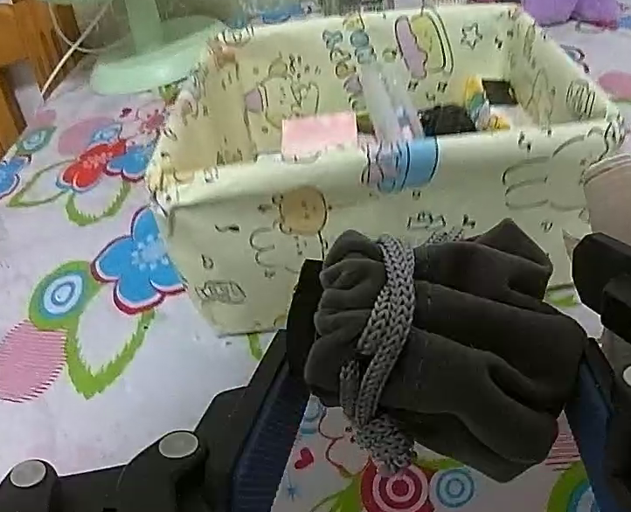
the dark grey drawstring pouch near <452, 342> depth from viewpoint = 96 millimetres.
